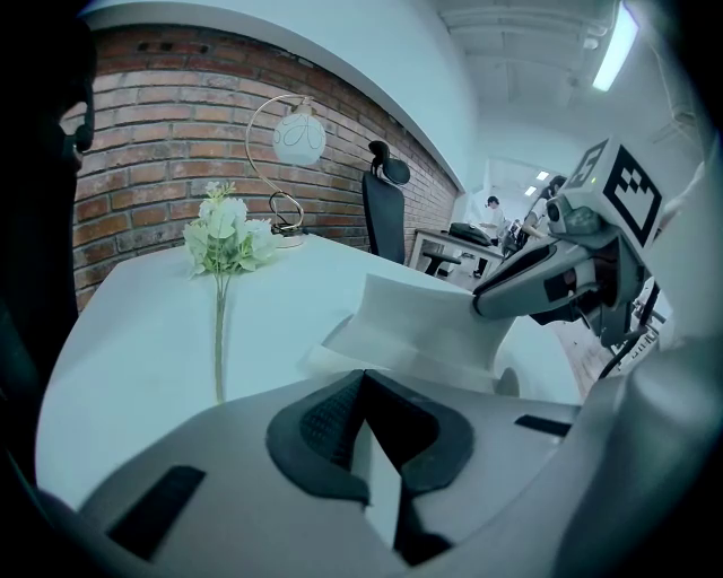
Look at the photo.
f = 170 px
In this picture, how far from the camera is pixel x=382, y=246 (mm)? 728 millimeters.
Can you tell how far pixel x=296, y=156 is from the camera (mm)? 327 millimeters.
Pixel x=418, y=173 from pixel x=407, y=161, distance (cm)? 22.0 centimeters.
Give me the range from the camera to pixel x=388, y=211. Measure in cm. 75.6 centimeters.
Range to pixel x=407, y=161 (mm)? 1032 millimeters.
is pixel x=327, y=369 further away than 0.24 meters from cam No.
